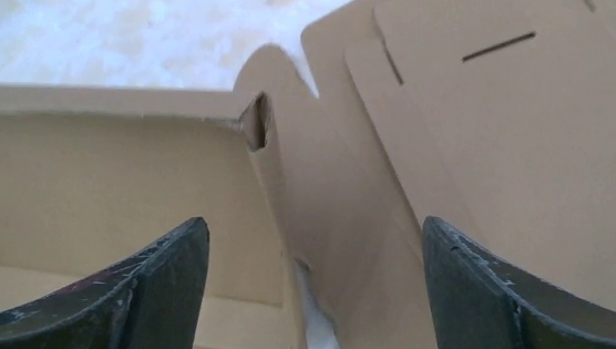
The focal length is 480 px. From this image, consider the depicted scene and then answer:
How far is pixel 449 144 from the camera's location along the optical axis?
0.275 meters

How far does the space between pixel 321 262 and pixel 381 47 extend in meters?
0.147

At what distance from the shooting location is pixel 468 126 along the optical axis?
10.94 inches

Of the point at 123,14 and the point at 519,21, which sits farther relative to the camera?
the point at 123,14

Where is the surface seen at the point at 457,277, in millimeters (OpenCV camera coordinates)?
(35, 24, 110)

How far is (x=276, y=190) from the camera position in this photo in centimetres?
17.8

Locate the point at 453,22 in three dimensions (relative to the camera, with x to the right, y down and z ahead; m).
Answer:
(0.097, -0.101, 0.312)

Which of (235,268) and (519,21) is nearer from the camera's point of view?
(235,268)

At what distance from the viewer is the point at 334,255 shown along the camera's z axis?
0.268m

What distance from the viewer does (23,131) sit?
0.200 meters

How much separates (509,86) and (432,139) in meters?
0.059

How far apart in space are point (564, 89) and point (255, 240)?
201 mm

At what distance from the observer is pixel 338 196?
0.931 feet

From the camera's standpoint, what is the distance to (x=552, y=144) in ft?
0.861

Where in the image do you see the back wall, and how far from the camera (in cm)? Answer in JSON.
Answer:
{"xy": [80, 154], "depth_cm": 20.5}

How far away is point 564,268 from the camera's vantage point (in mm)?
233

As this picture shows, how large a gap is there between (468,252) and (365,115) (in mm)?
200

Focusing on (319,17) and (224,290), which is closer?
(224,290)
